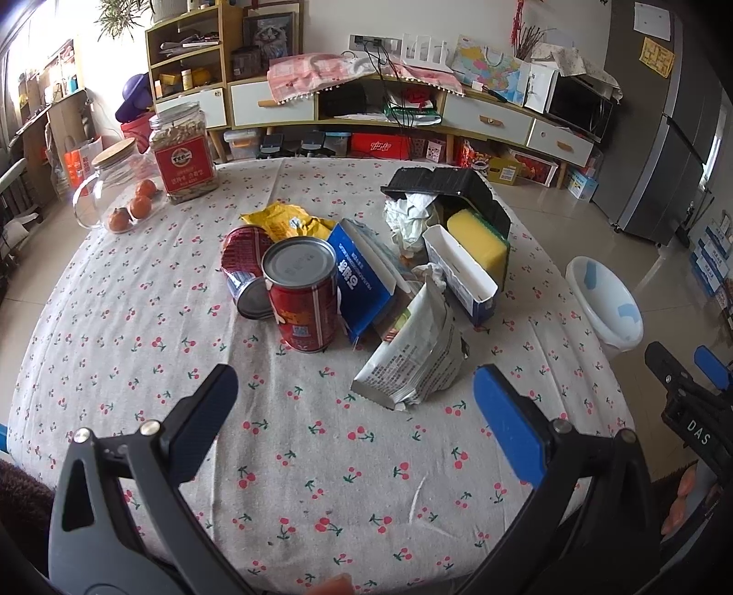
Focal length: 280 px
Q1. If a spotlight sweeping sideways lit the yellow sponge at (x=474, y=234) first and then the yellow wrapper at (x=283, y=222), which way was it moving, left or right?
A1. left

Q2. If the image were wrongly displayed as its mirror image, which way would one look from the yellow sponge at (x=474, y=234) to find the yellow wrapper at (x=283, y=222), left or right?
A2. right

